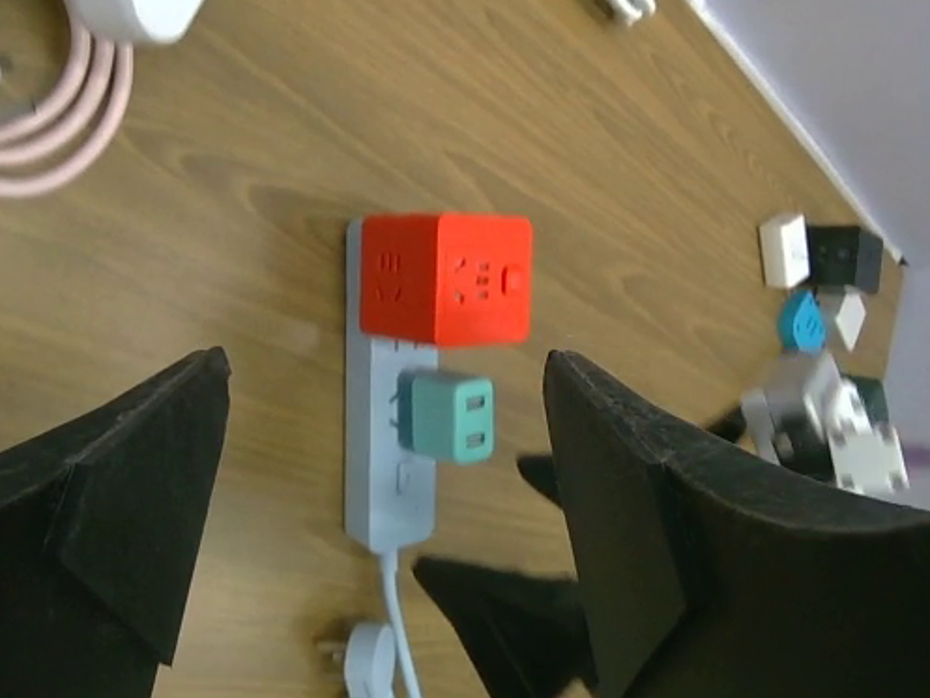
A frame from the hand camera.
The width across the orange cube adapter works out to 8.1 centimeters.
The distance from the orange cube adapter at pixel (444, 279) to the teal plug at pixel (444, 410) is 7.0 centimeters.
